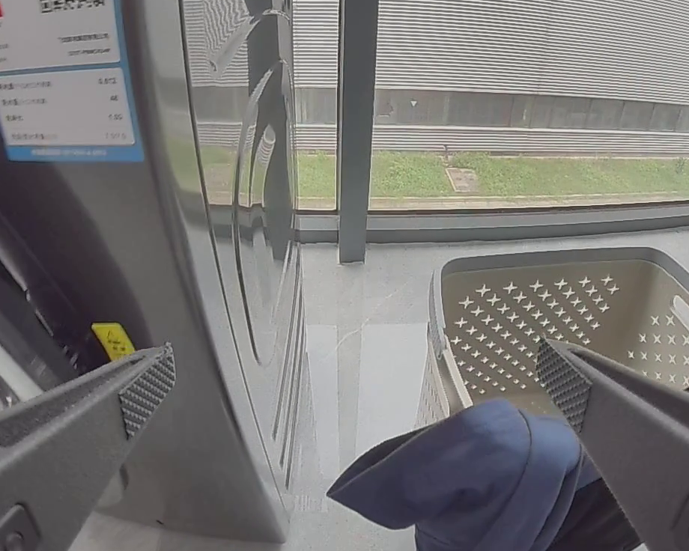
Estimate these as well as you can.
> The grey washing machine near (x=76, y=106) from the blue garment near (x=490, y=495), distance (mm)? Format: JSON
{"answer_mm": 372}
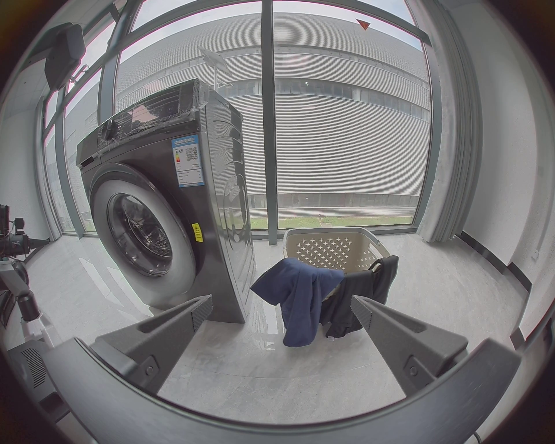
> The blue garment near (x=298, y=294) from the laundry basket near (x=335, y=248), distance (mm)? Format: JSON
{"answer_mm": 356}
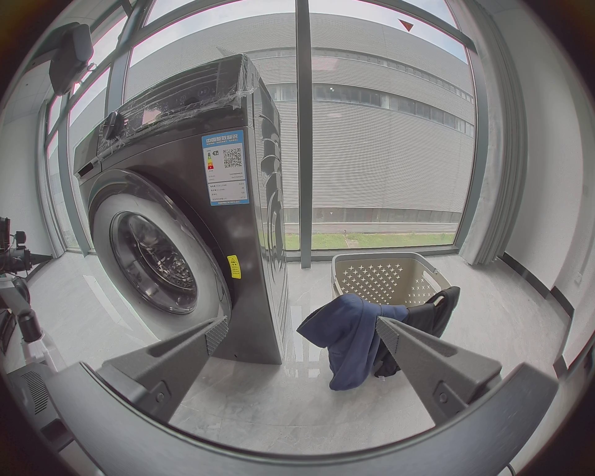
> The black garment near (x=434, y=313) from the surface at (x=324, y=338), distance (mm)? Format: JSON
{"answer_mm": 318}
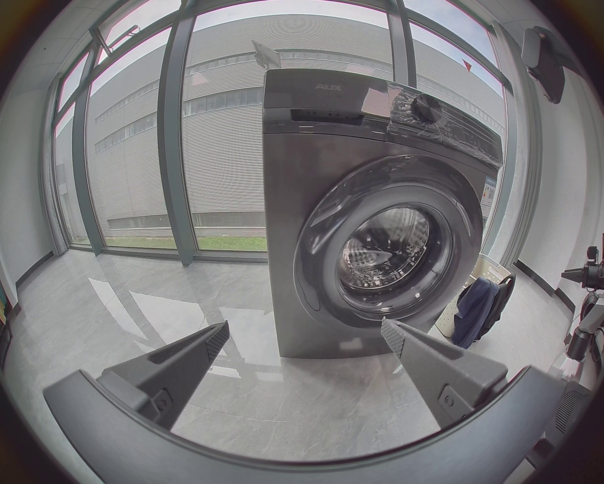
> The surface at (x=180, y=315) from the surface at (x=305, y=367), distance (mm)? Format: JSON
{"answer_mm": 666}
